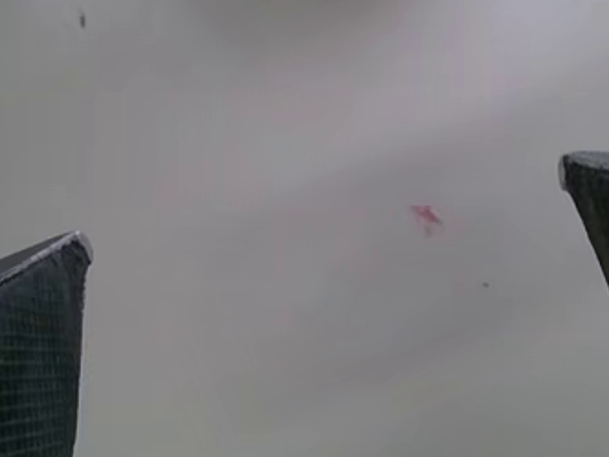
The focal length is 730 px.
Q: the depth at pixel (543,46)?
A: 0.304 m
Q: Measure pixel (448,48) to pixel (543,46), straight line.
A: 0.040 m
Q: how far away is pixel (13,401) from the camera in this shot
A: 0.075 m
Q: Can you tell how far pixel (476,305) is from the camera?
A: 0.246 m
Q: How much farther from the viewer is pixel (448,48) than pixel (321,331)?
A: 0.061 m
